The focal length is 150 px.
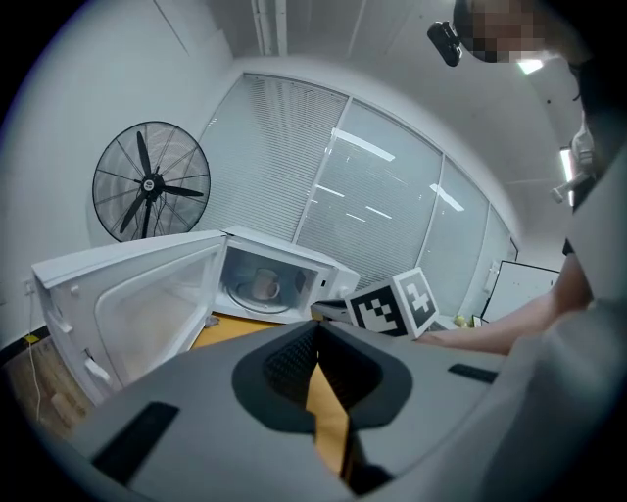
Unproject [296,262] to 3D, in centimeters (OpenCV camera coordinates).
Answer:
(-5.6, 3.5, 43.2)

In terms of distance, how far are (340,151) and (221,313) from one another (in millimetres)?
1265

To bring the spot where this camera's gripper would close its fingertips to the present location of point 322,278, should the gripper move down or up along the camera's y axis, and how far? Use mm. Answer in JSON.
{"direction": "down", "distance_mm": 41}

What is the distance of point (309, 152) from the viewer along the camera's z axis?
101.0 cm

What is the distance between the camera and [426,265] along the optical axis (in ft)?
4.034

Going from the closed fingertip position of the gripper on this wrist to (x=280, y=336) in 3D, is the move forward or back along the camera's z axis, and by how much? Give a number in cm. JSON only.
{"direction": "back", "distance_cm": 3.3}

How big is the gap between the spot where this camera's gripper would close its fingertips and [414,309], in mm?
92

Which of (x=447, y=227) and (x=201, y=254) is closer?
(x=201, y=254)

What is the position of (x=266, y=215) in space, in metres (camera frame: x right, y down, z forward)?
(-0.350, -0.255, 1.031)

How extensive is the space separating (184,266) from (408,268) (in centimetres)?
146.9

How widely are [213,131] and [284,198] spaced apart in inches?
35.05

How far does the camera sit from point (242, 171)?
0.967m

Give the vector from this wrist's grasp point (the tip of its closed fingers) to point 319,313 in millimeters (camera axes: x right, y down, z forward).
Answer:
(0, 55, 133)

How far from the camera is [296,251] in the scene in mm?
460

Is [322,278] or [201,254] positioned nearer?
[201,254]

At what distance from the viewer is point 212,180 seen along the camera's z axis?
94.2 centimetres

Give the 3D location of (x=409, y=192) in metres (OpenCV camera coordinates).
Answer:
(0.839, -0.511, 1.132)

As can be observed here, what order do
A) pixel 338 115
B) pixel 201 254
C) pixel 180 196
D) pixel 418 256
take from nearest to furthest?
pixel 201 254, pixel 180 196, pixel 338 115, pixel 418 256

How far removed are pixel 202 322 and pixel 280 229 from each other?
833 mm

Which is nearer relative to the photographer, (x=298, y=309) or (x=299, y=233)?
(x=298, y=309)

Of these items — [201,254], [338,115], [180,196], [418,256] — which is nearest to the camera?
[201,254]

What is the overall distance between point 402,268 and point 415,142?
1233mm

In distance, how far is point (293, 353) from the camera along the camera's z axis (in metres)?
0.072

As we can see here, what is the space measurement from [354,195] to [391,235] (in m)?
0.458

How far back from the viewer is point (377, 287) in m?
0.144

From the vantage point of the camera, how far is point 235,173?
3.154ft

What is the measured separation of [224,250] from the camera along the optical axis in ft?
1.153
